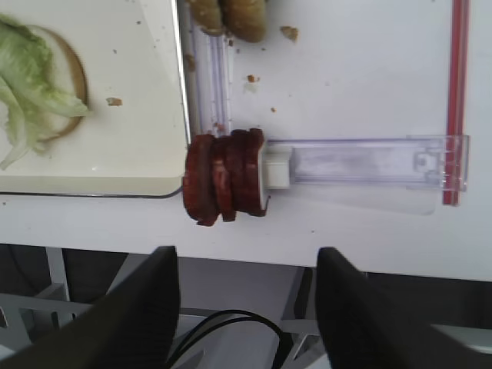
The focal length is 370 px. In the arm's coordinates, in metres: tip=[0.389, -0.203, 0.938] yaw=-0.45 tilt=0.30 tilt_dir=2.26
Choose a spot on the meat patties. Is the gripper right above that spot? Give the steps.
Meat patties: at (227, 185)
Spot straight below the gripper: (309, 160)
Offset right in the image ≈ -0.046 m
Offset up in the image ≈ -0.007 m
Image right, in the arm's axes = (cos(yaw), sin(yaw)) = (cos(-0.45), sin(-0.45)) = (0.900, -0.435)
Image up, in the arm's axes = (-sin(yaw), cos(yaw)) = (0.435, 0.900)
Move = offset right · image right + offset up · image up = -0.046 · (0.900, -0.435) + (-0.007) · (0.435, 0.900) = (-0.044, 0.014) m
Goal = tip + move = (0.389, -0.203) + (-0.044, 0.014) = (0.345, -0.189) m
Length of the move = √((-0.044)² + 0.014²) = 0.046 m
Lined up (within 0.02 m)? 0.046 ≥ 0.02, so no
